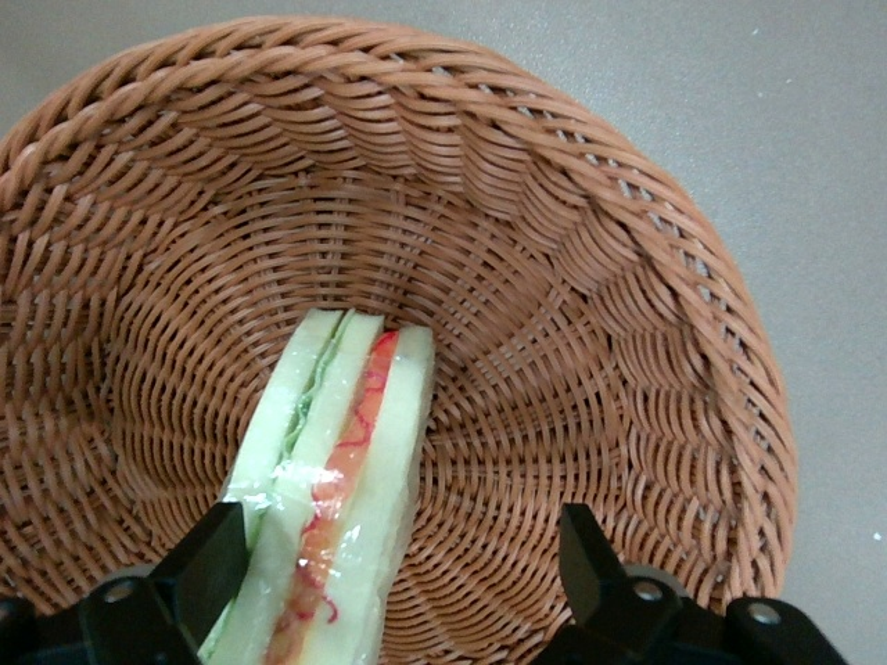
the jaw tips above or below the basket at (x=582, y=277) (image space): Below.
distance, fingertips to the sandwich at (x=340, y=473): 2.6 centimetres.
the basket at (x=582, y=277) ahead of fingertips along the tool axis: 2.7 centimetres.
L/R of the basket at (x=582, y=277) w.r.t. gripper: Right.
